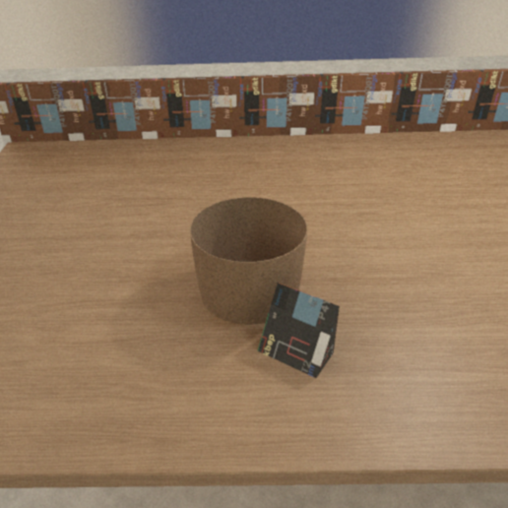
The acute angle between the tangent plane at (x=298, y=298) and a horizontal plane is 59 deg.
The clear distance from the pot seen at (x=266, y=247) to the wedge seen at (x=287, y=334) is 1.0 centimetres.
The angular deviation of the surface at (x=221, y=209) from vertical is 1 deg.
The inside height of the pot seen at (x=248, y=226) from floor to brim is 12.8 centimetres.
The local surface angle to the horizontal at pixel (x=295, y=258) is 88 deg.
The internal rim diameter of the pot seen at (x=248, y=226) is 18.0 centimetres.
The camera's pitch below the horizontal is 37 deg.
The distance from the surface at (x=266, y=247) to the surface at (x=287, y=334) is 22.1 centimetres.
